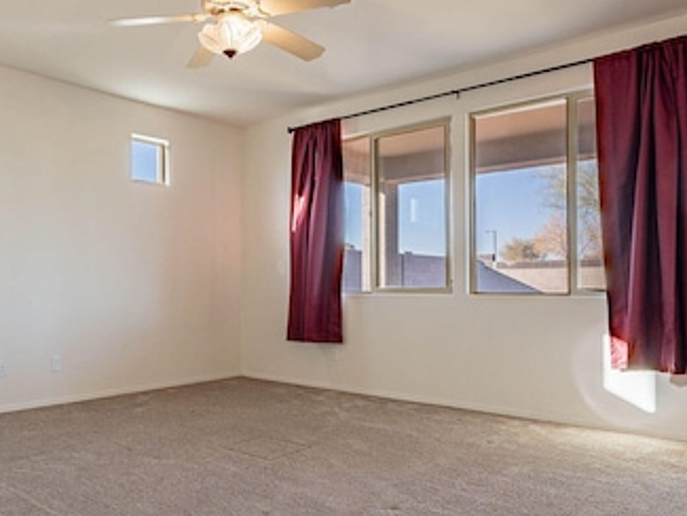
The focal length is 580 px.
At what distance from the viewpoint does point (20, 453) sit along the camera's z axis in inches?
124

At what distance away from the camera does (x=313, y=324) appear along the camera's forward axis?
5.79m

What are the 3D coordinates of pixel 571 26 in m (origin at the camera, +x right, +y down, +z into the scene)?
(1.48, -1.57, 4.59)

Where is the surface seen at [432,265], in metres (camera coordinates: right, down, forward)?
(0.72, 0.09, 5.50)

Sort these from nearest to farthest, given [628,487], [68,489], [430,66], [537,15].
[68,489], [628,487], [537,15], [430,66]

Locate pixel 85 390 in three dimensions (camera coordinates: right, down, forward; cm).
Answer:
(-237, 121, 484)

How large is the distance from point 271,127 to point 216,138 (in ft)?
2.03

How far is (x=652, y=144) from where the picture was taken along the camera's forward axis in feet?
14.8

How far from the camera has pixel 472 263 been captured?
17.3 feet

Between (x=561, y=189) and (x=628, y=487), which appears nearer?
(x=628, y=487)

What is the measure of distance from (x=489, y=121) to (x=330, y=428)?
9.51ft

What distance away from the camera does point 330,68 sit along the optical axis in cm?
501

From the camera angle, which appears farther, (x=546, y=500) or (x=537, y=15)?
(x=537, y=15)

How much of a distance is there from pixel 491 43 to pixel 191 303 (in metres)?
3.58

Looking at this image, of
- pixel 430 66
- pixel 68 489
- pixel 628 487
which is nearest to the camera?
pixel 68 489

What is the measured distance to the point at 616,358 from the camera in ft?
14.8

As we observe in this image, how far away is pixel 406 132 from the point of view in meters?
5.72

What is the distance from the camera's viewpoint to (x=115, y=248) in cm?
520

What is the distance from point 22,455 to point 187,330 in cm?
288

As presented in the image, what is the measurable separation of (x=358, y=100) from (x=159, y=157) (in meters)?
2.05

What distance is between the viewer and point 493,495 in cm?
300

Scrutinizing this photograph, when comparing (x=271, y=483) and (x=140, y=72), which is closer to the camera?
(x=271, y=483)

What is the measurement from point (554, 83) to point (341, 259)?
2.21 meters
